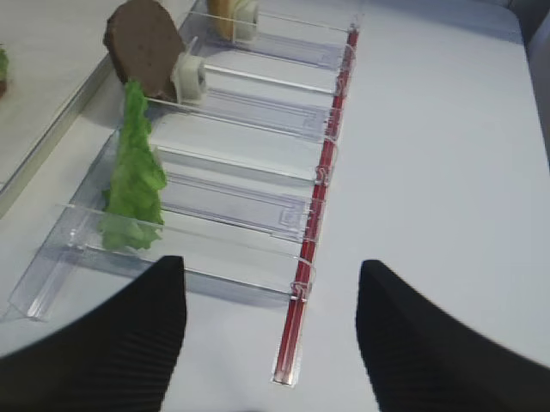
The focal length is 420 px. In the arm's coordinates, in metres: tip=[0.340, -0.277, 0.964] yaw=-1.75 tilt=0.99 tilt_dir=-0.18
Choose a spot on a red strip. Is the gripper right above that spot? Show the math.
Red strip: at (296, 306)
Going straight down, the gripper lands at: (274, 388)
Gap right in the picture ≈ 0.016 m
Gap up in the picture ≈ 0.052 m
Picture right, in the arm's axes = (cos(yaw), sin(yaw)) = (cos(-1.75), sin(-1.75)) = (-0.178, -0.984)
Picture up, in the arm's axes = (-sin(yaw), cos(yaw)) = (0.984, -0.178)
Move = gap right * picture right + gap up * picture up = 0.016 * (-0.178, -0.984) + 0.052 * (0.984, -0.178) = (0.048, -0.025) m
New position = tip + move = (0.340, -0.277) + (0.048, -0.025) = (0.388, -0.302) m
Length of the move = sqrt(0.048^2 + (-0.025)^2) = 0.054 m
Lined up (within 0.02 m)? 0.054 >= 0.02, so no
